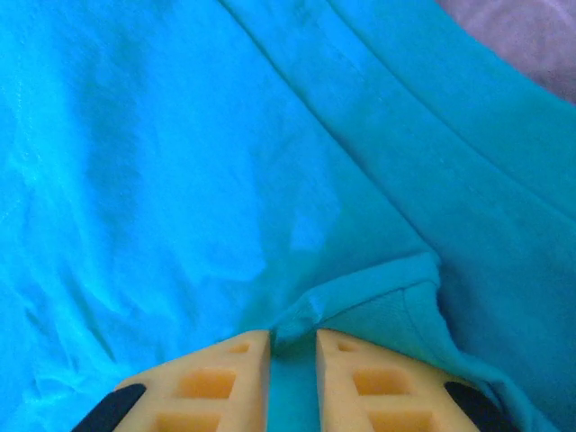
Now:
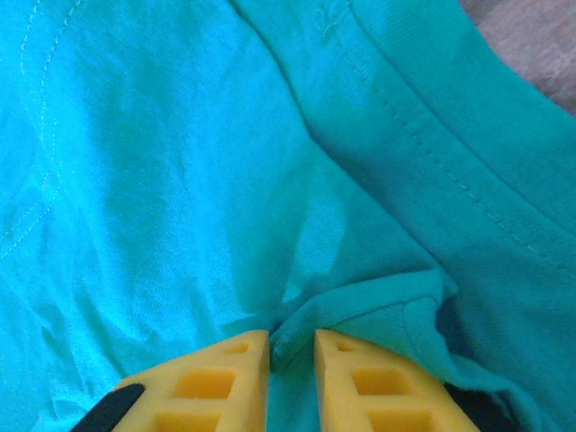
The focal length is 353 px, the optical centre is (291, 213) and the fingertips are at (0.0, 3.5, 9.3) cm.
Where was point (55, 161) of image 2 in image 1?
[34, 140]
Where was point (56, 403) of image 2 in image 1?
[39, 382]
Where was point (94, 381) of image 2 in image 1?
[79, 356]
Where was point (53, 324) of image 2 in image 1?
[37, 305]
